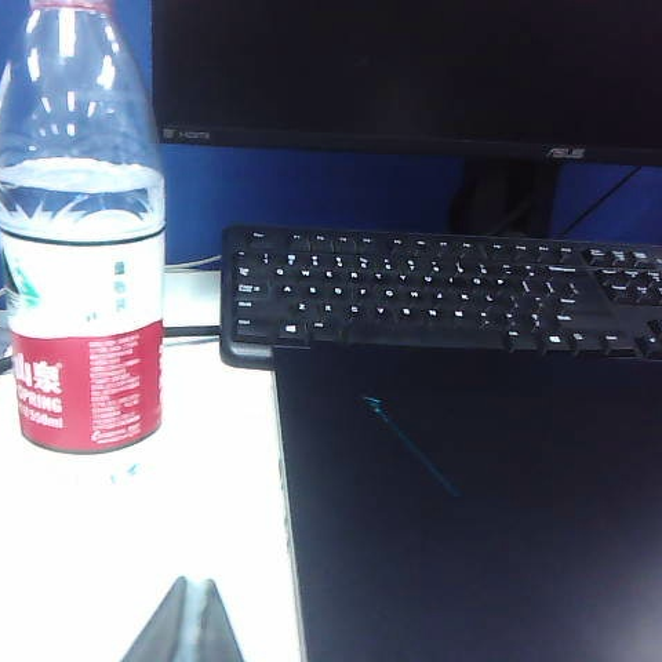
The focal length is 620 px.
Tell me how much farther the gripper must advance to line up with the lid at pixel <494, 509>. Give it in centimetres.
12.9 centimetres.
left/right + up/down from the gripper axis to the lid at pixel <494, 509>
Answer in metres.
0.107 metres right / 0.111 metres down.
